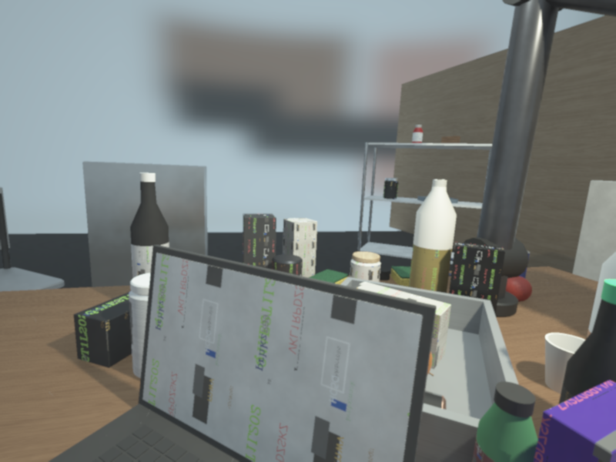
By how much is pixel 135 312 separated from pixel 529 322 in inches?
32.11

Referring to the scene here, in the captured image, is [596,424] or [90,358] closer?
[596,424]

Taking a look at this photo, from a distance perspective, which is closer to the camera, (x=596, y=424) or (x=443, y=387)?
(x=596, y=424)

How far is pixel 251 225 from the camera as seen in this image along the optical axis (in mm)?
825

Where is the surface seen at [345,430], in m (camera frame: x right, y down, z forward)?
(0.034, 0.181, 0.302)

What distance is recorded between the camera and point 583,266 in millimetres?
1545

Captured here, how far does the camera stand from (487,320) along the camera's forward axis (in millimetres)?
596

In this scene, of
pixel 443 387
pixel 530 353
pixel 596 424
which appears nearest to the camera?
pixel 596 424

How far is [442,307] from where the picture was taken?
1.870 feet

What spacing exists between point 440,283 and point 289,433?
0.556m

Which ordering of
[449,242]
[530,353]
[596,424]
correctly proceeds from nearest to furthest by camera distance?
[596,424] < [530,353] < [449,242]

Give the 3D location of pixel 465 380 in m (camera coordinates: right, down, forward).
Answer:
(0.250, 0.238, 0.530)

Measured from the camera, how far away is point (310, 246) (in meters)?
0.914

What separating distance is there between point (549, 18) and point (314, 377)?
833mm

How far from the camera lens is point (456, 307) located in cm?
69.4

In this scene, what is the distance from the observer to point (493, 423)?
11.57 inches

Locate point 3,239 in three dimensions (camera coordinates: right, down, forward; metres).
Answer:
(-1.432, 0.038, 1.569)

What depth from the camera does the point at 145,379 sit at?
17.04 inches

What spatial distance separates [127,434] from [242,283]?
23.0 centimetres

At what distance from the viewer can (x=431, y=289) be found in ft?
2.547

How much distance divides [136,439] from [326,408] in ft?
0.775

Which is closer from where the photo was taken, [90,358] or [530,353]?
[90,358]

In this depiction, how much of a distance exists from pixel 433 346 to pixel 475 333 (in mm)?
194
